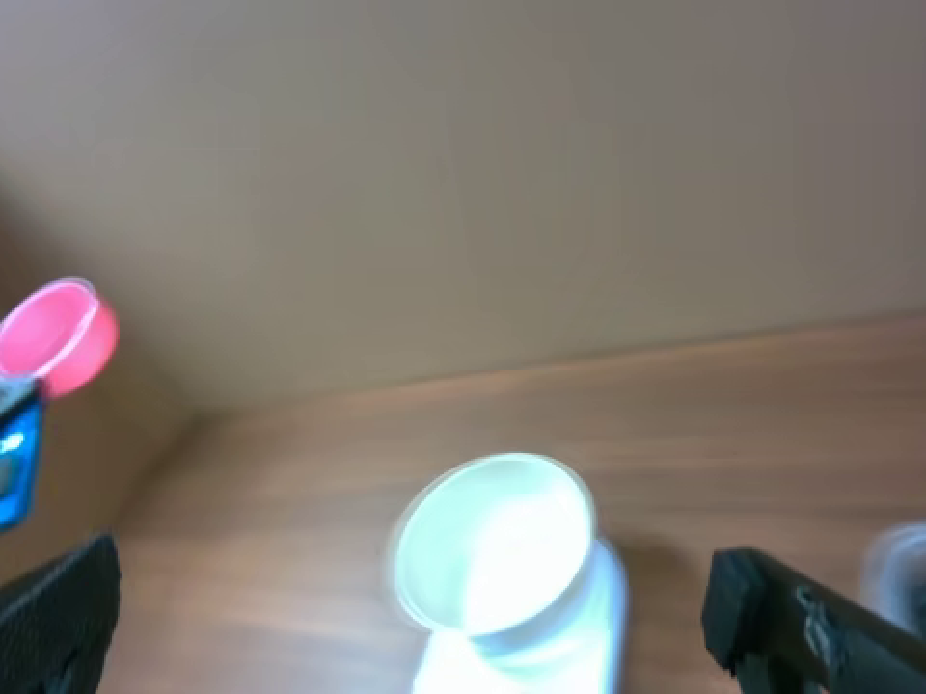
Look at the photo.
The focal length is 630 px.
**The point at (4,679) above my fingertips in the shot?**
no

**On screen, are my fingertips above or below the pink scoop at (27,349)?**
below

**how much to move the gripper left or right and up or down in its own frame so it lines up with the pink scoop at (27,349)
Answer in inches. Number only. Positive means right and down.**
(-9.9, 3.8)

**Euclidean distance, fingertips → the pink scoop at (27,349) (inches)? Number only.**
15.4

